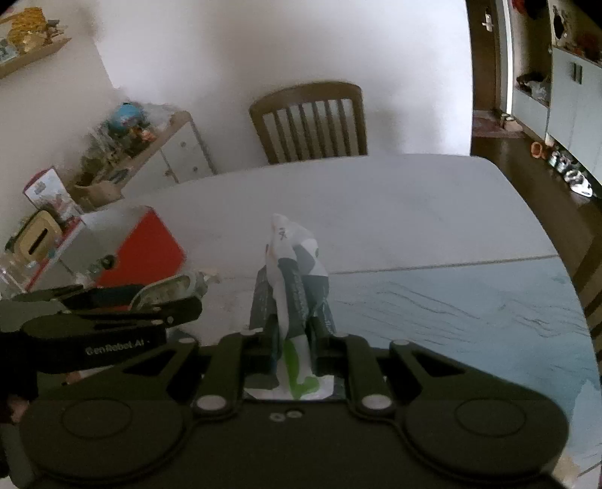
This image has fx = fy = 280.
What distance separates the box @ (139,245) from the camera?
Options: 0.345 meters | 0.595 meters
0.345 meters
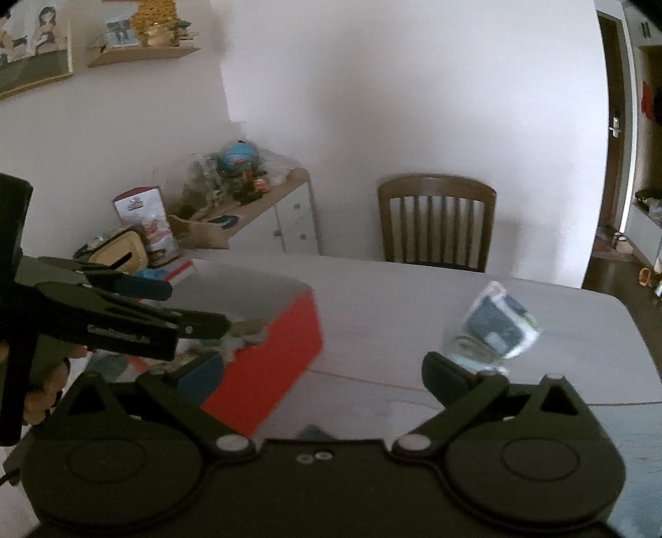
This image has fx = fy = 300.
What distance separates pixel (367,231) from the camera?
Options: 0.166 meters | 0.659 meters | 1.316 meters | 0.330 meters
1.316 meters
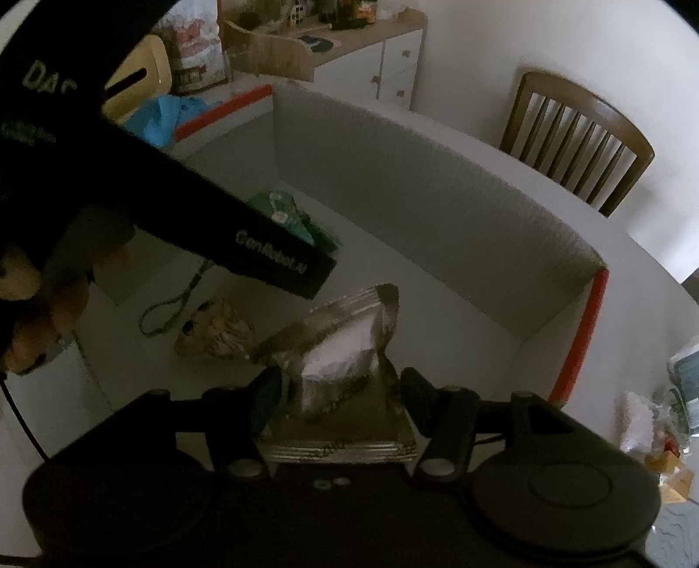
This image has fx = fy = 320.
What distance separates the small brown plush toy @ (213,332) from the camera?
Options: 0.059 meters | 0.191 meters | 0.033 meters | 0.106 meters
0.191 meters
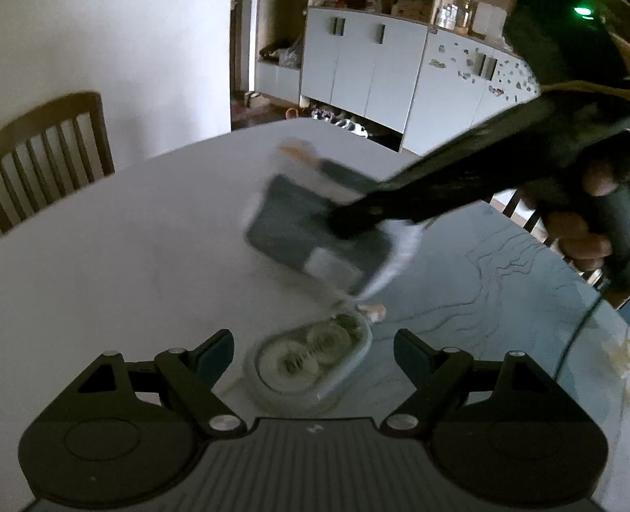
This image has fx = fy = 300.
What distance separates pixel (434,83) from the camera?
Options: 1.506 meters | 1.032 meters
1.506 meters
